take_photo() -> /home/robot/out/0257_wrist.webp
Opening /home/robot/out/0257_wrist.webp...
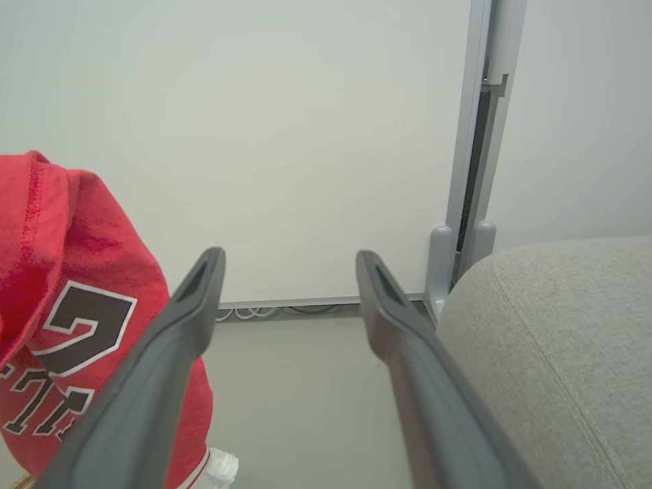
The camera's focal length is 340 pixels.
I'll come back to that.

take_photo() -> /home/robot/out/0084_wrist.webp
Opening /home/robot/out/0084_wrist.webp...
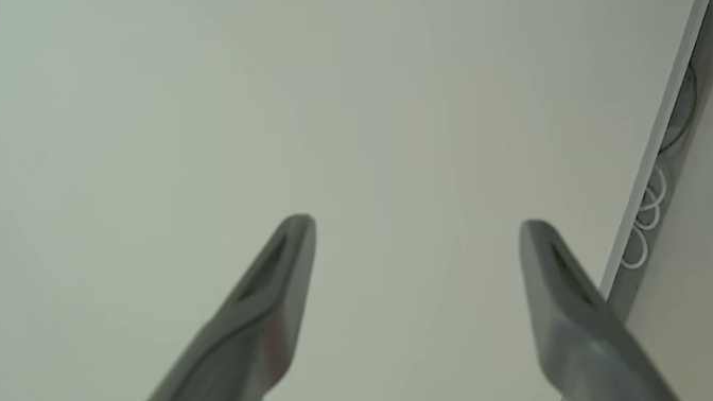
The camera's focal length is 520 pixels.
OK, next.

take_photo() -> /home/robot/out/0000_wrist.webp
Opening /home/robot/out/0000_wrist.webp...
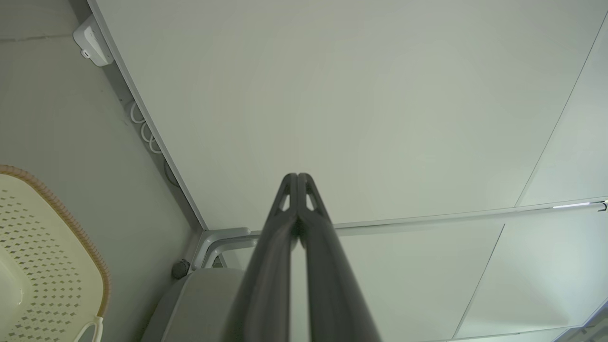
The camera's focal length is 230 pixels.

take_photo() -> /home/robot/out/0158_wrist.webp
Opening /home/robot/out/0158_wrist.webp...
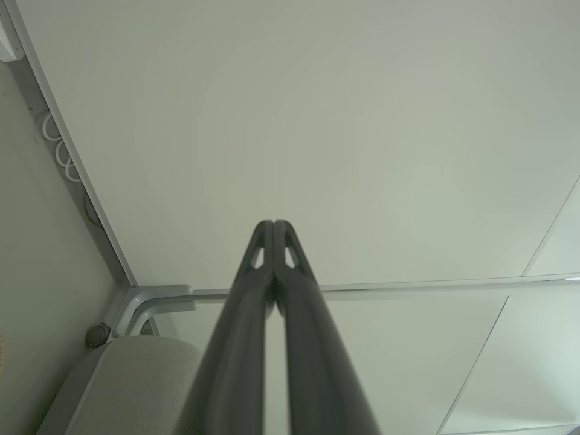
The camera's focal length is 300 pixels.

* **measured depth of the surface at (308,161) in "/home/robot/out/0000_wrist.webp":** 73 cm
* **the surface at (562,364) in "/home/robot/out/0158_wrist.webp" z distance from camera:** 119 cm
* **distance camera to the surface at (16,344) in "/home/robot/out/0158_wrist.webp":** 54 cm
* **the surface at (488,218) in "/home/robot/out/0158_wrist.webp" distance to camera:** 77 cm
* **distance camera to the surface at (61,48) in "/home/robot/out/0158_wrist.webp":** 50 cm
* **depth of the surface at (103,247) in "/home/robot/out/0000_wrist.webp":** 54 cm
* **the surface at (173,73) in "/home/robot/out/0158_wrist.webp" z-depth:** 54 cm
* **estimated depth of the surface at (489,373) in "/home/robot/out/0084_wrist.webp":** 84 cm
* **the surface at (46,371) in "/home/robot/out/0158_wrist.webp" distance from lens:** 61 cm
